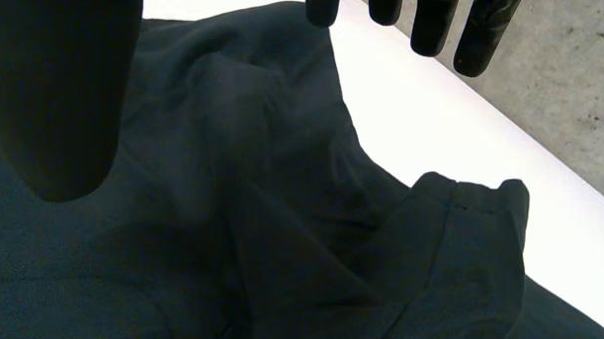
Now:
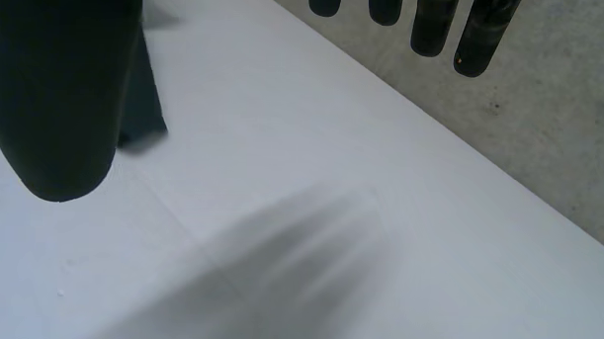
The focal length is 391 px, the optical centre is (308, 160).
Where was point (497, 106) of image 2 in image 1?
[597, 118]
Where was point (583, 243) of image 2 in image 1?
out of view
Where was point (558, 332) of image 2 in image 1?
out of view
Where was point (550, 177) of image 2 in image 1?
out of view
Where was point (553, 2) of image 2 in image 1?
out of view
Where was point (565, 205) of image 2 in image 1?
out of view
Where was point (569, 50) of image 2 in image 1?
out of view
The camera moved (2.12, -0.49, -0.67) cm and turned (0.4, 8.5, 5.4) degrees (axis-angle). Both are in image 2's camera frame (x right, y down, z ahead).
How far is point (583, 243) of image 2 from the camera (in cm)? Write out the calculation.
Same point in image 1: out of view, so can't triangulate
Estimated depth ≈ 55.5 cm
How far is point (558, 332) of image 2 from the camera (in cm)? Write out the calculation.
Same point in image 1: out of view, so can't triangulate
Estimated depth ≈ 35.1 cm
